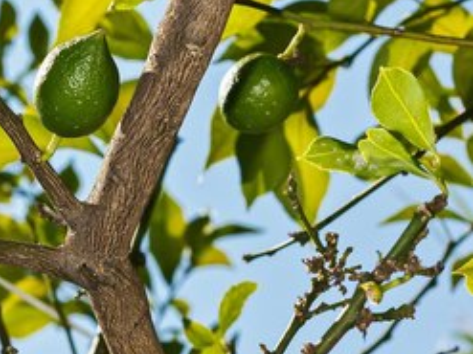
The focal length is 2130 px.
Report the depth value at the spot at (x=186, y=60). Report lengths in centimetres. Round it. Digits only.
117
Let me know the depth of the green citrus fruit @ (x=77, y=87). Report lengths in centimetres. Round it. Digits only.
125
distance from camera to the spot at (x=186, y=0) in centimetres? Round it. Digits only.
117
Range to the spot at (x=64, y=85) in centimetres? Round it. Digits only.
125
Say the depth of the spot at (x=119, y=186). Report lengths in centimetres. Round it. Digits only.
119
